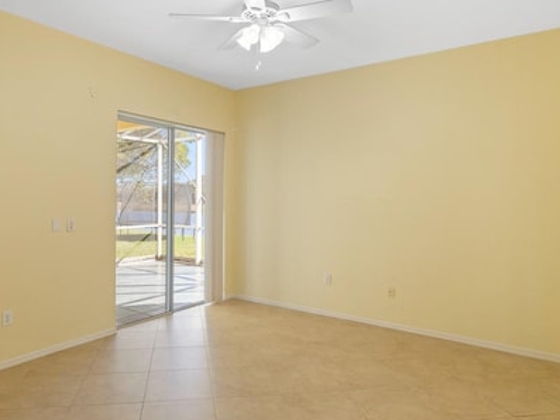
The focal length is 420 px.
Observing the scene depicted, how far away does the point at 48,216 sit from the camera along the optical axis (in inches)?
134

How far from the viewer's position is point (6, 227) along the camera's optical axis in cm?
311

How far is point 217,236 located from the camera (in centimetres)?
542

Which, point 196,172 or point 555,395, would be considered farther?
point 196,172

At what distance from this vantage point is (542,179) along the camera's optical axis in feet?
12.5

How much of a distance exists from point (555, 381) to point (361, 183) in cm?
234

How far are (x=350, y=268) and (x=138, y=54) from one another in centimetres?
321

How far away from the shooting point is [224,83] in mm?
5223

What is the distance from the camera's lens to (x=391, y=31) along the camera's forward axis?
368cm

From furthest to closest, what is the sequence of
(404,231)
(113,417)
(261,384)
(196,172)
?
1. (196,172)
2. (404,231)
3. (261,384)
4. (113,417)

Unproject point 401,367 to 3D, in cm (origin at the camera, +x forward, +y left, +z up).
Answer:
(353, -96, -127)

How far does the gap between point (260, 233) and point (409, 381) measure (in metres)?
2.67

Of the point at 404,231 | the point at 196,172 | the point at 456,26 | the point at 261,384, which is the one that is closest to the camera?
the point at 261,384

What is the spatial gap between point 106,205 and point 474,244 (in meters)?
3.52

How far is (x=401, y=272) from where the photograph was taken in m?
4.47

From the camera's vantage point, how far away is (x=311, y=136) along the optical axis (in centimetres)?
501

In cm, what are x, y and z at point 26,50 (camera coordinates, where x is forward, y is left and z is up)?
(320, 210, 132)

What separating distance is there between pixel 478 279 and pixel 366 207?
1256 mm

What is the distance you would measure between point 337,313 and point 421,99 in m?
2.47

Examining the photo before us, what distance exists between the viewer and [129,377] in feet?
10.1

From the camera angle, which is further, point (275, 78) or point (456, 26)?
point (275, 78)

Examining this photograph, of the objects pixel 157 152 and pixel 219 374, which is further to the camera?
pixel 157 152

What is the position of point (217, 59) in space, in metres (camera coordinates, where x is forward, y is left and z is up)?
(4.27, 0.66, 1.57)
